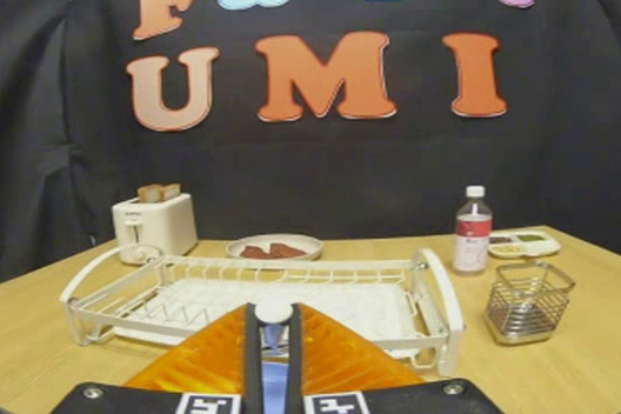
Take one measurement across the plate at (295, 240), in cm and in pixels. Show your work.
Real size ≈ 20.4 cm
Edges: (227, 247), (321, 247)
Size in pixels = 321 − 227 = 94 px
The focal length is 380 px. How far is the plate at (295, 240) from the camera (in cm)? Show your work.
Distance from the camera = focal length × real size ÷ size in pixels = 380 × 20.4 ÷ 94 = 82.5 cm
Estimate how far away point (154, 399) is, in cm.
7.4
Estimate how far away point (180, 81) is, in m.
0.995
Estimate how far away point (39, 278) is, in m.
0.657
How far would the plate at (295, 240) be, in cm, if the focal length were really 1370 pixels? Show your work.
Distance from the camera = focal length × real size ÷ size in pixels = 1370 × 20.4 ÷ 94 = 297.3 cm
